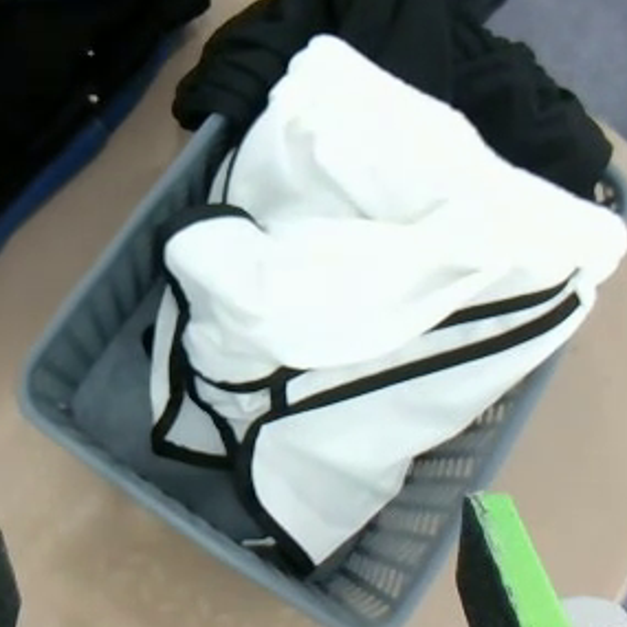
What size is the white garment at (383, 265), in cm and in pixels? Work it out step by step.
True size ≈ 22.7 cm
Endpoints: (238, 473), (476, 135)
Size in pixels = √((476 − 238)² + (473 − 135)²) = 413 px
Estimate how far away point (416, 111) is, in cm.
41.2
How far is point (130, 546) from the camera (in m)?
0.475
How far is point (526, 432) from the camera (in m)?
0.528
